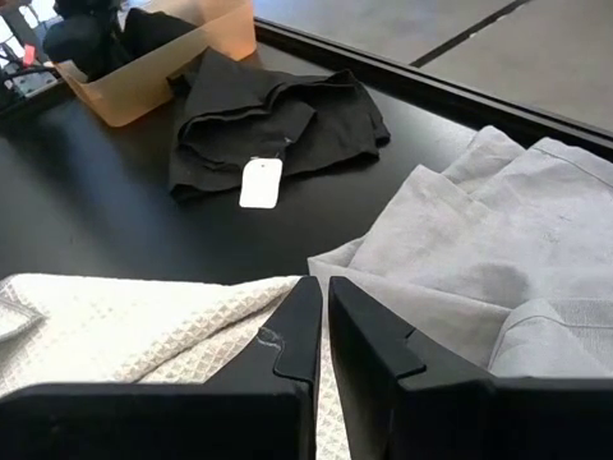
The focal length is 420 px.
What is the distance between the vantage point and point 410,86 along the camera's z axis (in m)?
0.449

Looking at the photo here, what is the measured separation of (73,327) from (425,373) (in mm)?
313

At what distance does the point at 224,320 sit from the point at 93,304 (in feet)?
0.379

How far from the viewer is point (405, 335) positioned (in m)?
0.074

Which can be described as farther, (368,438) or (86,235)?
(86,235)

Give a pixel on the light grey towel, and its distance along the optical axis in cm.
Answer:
(525, 276), 24.2 cm

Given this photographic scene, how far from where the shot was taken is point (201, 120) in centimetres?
42.3

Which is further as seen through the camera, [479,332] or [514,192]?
[514,192]

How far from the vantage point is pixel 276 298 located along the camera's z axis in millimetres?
282

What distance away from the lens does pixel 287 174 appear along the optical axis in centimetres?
38.7

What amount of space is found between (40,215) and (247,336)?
0.298m

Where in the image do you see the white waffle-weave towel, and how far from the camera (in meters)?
[128, 325], 0.298 meters

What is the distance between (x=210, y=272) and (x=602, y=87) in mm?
2093

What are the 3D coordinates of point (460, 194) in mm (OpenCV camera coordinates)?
(113, -26, 309)

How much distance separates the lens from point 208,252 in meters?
0.347

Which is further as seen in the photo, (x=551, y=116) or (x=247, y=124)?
(x=247, y=124)

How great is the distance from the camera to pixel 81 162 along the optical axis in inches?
18.74

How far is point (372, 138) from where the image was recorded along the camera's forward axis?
400mm

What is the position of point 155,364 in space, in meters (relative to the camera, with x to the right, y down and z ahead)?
(-0.100, 0.089, 0.269)
